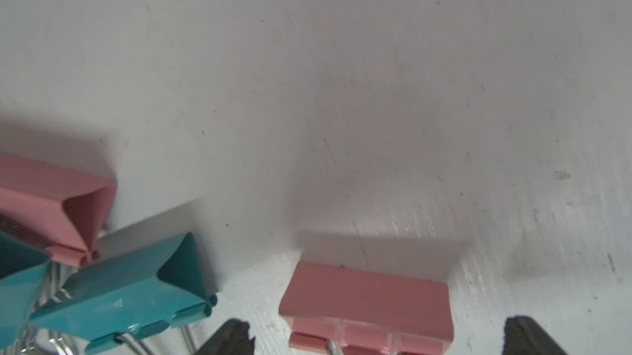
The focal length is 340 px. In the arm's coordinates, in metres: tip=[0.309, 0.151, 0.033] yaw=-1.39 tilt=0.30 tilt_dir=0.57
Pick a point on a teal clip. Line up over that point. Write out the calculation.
Teal clip: pixel (138, 293)
Going straight down, the gripper lands at: (368, 325)
Gap right in the image ≈ -0.071 m
Gap up in the image ≈ 0.002 m
Image right, in the arm's axes = (cos(yaw), sin(yaw)) = (cos(-1.39), sin(-1.39)) = (0.180, -0.984)
Image up, in the arm's axes = (-sin(yaw), cos(yaw)) = (0.984, 0.180)
Move = gap right × image right + gap up × image up = -0.071 × (0.180, -0.984) + 0.002 × (0.984, 0.180) = (-0.011, 0.070) m
New position = tip + move = (0.309, 0.151) + (-0.011, 0.070) = (0.298, 0.221) m
Length of the move = √((-0.011)² + 0.070²) = 0.071 m
Already lined up (within 0.02 m)? 0.071 ≥ 0.02, so no
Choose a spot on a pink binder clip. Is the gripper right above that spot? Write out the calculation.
Pink binder clip: pixel (381, 316)
Going straight down, the gripper lands at: (368, 325)
Gap right in the image ≈ 0.003 m
Gap up in the image ≈ 0.000 m
Image right, in the arm's axes = (cos(yaw), sin(yaw)) = (cos(-1.39), sin(-1.39)) = (0.180, -0.984)
Image up, in the arm's axes = (-sin(yaw), cos(yaw)) = (0.984, 0.180)
Move = gap right × image right + gap up × image up = 0.003 × (0.180, -0.984) + 0.000 × (0.984, 0.180) = (0.001, -0.003) m
New position = tip + move = (0.309, 0.151) + (0.001, -0.003) = (0.310, 0.148) m
Length of the move = √(0.001² + (-0.003)²) = 0.003 m
Lined up (within 0.02 m)? 0.003 < 0.02, so yes
